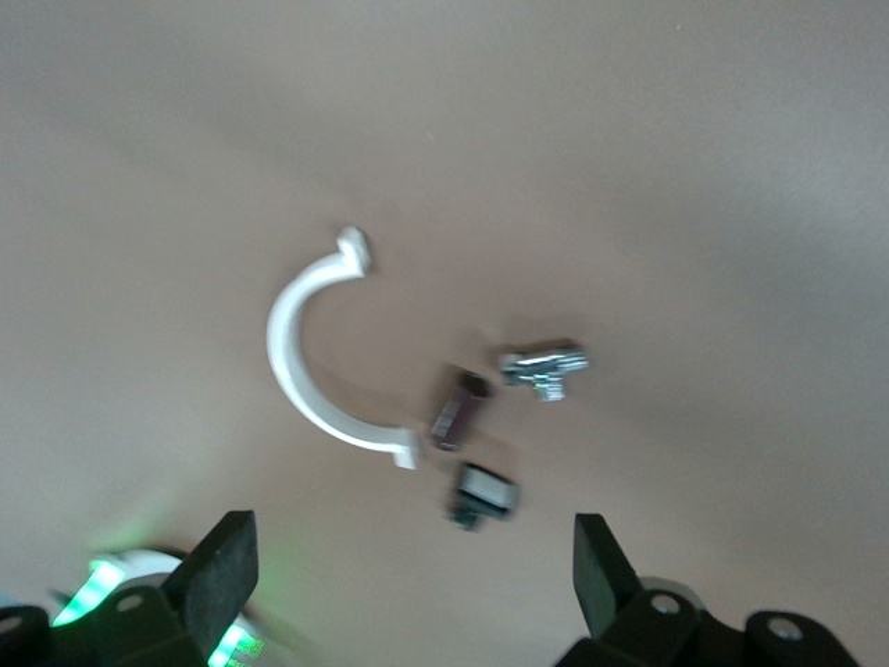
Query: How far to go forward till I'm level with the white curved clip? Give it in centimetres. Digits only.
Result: 22.7
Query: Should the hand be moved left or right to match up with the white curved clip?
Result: left
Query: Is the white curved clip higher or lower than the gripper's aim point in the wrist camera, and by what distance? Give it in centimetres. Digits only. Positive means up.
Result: +9.4
